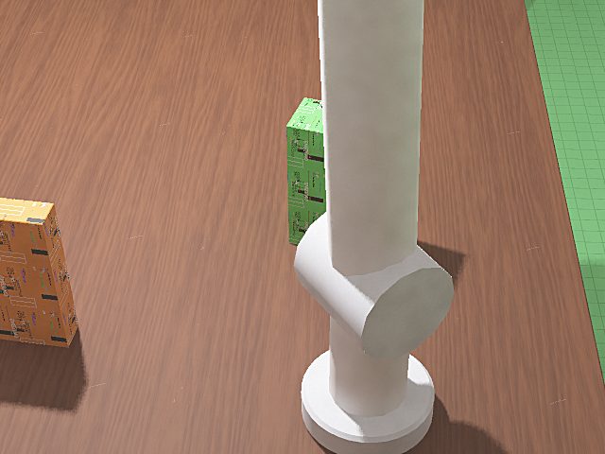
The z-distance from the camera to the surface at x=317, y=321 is 1.23 metres.
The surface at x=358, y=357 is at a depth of 1.02 metres.
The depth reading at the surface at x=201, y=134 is 1.50 metres.
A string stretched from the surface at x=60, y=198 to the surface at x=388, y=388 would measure 0.56 metres.
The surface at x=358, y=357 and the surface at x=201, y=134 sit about 0.57 metres from each other.
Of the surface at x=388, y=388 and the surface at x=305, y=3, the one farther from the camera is the surface at x=305, y=3.
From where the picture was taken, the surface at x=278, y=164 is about 1.45 metres away.
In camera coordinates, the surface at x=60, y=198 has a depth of 1.40 metres.
